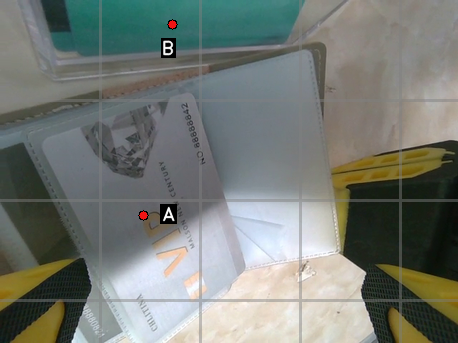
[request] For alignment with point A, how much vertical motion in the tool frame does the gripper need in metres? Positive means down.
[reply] -0.014
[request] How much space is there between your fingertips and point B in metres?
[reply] 0.088
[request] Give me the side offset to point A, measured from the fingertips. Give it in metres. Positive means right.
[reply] -0.030
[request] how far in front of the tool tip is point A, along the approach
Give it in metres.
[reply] 0.015
